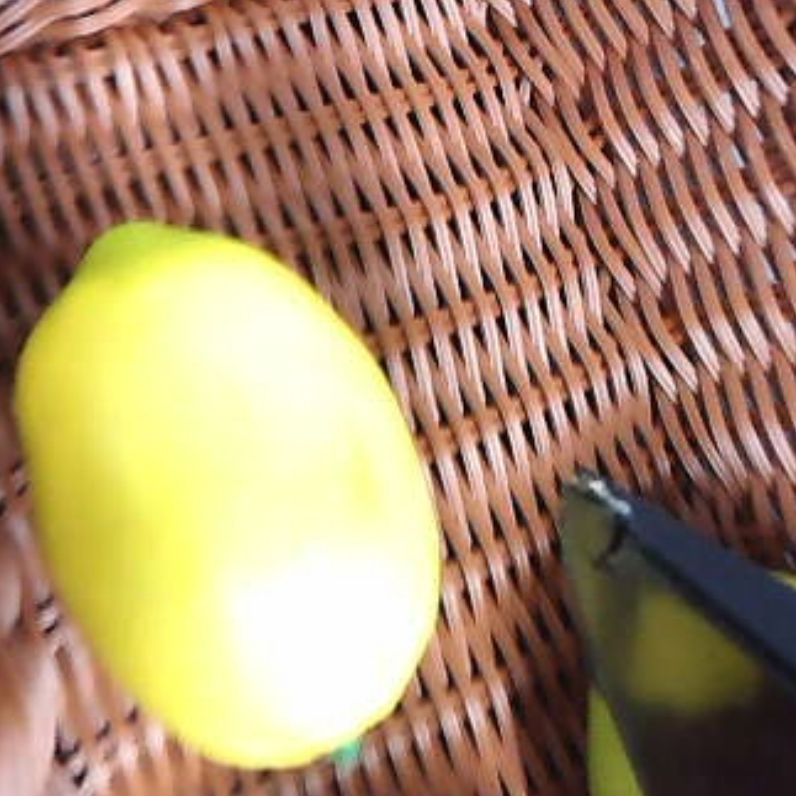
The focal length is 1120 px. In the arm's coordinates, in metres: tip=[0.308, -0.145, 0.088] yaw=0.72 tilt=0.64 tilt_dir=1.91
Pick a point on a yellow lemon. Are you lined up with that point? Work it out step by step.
Yellow lemon: pixel (230, 491)
Where the gripper would land if it went straight down: (240, 514)
Offset right in the image ≈ -0.001 m
Offset up in the image ≈ 0.003 m
Image right, in the arm's axes = (cos(yaw), sin(yaw)) = (cos(0.72), sin(0.72)) = (0.752, 0.659)
Image up, in the arm's axes = (-sin(yaw), cos(yaw)) = (-0.659, 0.752)
Move = offset right * image right + offset up * image up = -0.001 * (0.752, 0.659) + 0.003 * (-0.659, 0.752) = (-0.003, 0.002) m
Goal = tip + move = (0.308, -0.145) + (-0.003, 0.002) = (0.305, -0.143) m
Distance to move = sqrt((-0.003)^2 + 0.002^2) = 0.004 m
Lined up (within 0.02 m)? 0.004 < 0.02, so yes
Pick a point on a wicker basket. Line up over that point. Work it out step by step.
Wicker basket: pixel (499, 62)
Where the gripper would land if it went straight down: (240, 514)
Offset right in the image ≈ 0.069 m
Offset up in the image ≈ 0.094 m
Image right, in the arm's axes = (cos(yaw), sin(yaw)) = (cos(0.72), sin(0.72)) = (0.752, 0.659)
Image up, in the arm's axes = (-sin(yaw), cos(yaw)) = (-0.659, 0.752)
Move = offset right * image right + offset up * image up = 0.069 * (0.752, 0.659) + 0.094 * (-0.659, 0.752) = (-0.010, 0.116) m
Goal = tip + move = (0.308, -0.145) + (-0.010, 0.116) = (0.298, -0.029) m
Distance to move = sqrt((-0.010)^2 + 0.116^2) = 0.116 m
Lined up already (within 0.02 m)? 0.116 >= 0.02, so no
